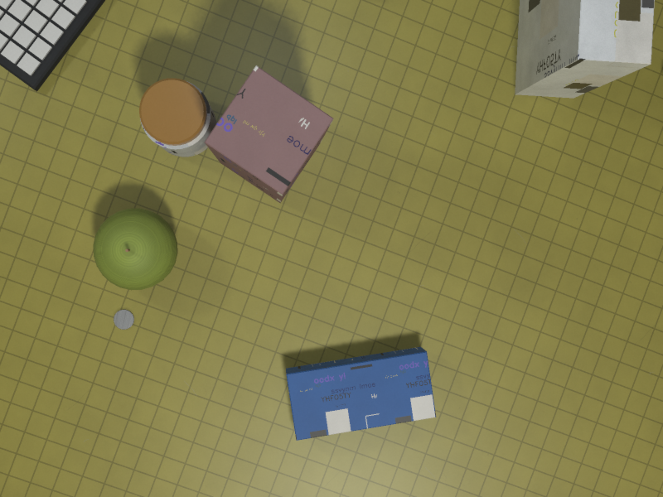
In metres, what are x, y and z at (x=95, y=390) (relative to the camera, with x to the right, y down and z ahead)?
(-0.241, 0.145, 0.783)

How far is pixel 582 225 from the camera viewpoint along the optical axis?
32.21 inches

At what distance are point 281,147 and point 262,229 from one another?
0.661ft

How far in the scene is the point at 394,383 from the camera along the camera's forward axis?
773 mm

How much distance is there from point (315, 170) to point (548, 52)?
0.835 ft

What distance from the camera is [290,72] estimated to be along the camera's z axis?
31.13 inches

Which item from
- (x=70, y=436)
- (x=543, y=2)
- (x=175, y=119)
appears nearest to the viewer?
(x=175, y=119)

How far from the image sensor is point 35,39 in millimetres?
757

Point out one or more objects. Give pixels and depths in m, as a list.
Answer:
- box (360,393): 0.771 m
- jar (176,117): 0.684 m
- coin (123,319): 0.782 m

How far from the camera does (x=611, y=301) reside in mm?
823

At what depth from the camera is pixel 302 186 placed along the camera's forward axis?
0.79 metres

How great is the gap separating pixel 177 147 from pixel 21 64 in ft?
0.63

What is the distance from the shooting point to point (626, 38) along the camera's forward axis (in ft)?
2.11

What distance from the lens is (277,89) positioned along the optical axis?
601mm

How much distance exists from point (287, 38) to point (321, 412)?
0.38 meters

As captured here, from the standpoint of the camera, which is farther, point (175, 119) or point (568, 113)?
point (568, 113)

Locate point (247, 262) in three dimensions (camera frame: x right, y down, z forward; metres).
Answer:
(-0.087, 0.014, 0.792)

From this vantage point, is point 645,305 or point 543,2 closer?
point 543,2
